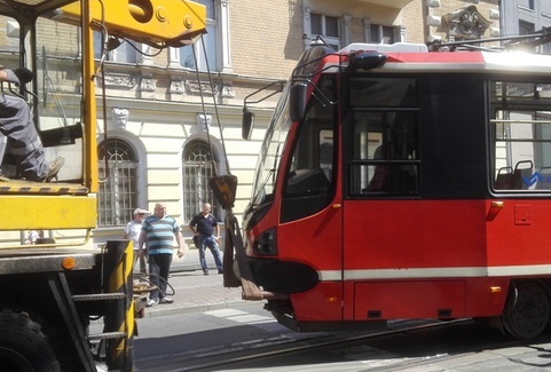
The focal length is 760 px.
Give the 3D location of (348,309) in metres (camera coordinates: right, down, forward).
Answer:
(0.68, 1.15, 7.06)

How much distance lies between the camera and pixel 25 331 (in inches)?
178

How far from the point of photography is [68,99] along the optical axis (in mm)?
5048

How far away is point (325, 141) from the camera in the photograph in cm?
720

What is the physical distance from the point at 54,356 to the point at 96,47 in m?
1.96

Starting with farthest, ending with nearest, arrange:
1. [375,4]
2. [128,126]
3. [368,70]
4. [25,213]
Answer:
[375,4] > [128,126] > [368,70] > [25,213]

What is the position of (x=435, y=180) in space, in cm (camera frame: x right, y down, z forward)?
(154, -6, 723)

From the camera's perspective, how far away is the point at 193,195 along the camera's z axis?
795 inches

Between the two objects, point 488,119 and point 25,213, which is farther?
point 488,119

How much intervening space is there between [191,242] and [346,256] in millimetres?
13387

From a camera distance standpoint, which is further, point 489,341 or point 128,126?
point 128,126

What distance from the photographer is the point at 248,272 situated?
24.1ft

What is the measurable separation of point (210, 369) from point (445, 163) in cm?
299

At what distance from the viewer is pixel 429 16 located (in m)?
24.5

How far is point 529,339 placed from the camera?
779 centimetres

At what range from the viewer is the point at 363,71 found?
719cm

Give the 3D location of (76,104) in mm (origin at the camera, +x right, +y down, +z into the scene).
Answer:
(-1265, -517, 4987)

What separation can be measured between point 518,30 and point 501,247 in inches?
893

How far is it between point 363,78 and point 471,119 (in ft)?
3.73

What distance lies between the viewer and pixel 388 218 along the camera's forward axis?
714 centimetres

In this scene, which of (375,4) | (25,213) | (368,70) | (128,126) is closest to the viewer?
(25,213)

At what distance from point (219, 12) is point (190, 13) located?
14660 millimetres

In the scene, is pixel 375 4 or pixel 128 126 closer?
pixel 128 126
